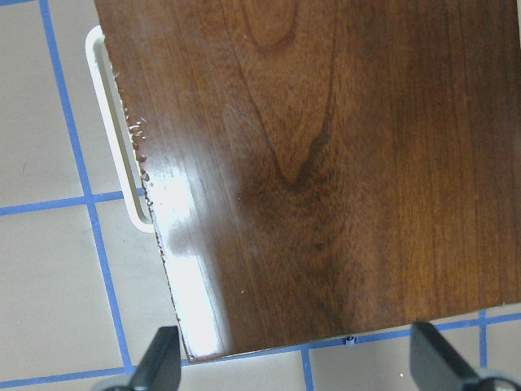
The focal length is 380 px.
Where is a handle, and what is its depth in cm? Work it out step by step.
Position in the image: (94, 40)
Opposite edges: (90, 30), (143, 231)
Span in the image = sqrt((143 - 90)^2 + (231 - 30)^2) = 208 px
Actual span: about 16.1 cm
Distance from the camera = focal length * actual span / span in the image = 380 * 16.1 / 208 = 29.4 cm
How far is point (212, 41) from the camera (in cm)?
23.3
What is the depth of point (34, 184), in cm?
47.6
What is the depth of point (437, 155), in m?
0.24
